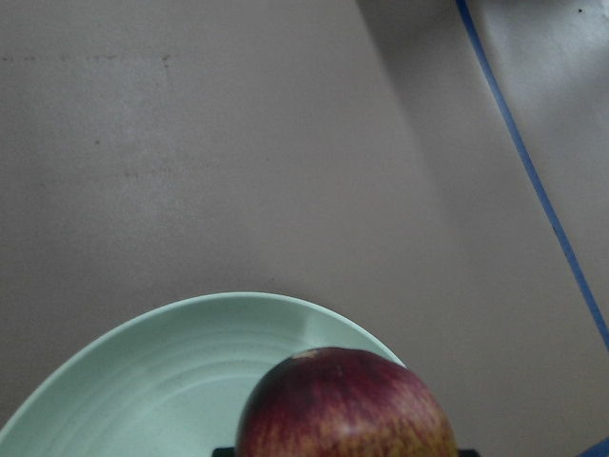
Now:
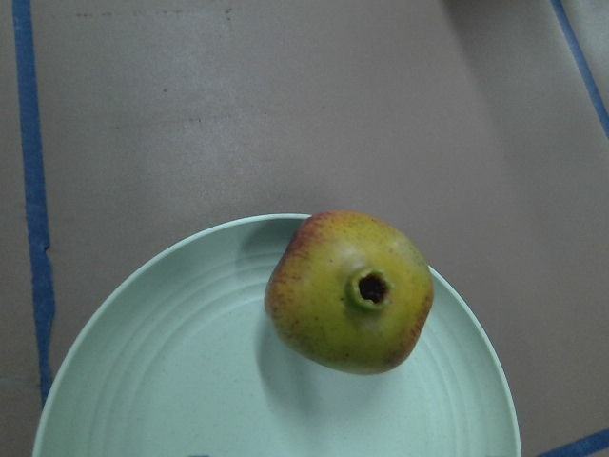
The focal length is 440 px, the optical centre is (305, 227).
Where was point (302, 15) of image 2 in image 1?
[243, 64]
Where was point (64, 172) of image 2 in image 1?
out of view
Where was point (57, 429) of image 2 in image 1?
out of view
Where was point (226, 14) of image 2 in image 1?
[164, 62]
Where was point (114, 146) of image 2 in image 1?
[38, 205]
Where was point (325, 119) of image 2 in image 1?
[270, 171]
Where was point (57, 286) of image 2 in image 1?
out of view
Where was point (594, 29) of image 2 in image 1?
[515, 83]
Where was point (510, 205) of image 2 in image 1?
[450, 253]
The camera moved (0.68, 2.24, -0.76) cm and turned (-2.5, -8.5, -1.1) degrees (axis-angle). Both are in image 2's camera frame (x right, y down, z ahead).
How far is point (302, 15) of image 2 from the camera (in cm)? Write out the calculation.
Same point in image 1: (243, 64)
Lens distortion: small
With the camera's turn undone = (243, 64) rotated by (2.5, 8.5, 1.1) degrees = (312, 43)
Disparity in y = 43 - 15 = 28 px
Pixels from centre = 43 - 227 = -184 px
Depth = (focal length * move down - pixels from centre * move ahead) / disparity = (440 * 2.24 - (-184) * (-0.76)) / 28 = (985.6 - 139.84) / 28 = 845.76 / 28 = 30.2 cm
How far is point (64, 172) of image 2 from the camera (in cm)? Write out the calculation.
Same point in image 1: out of view, so can't triangulate
Estimated depth: about 24.1 cm
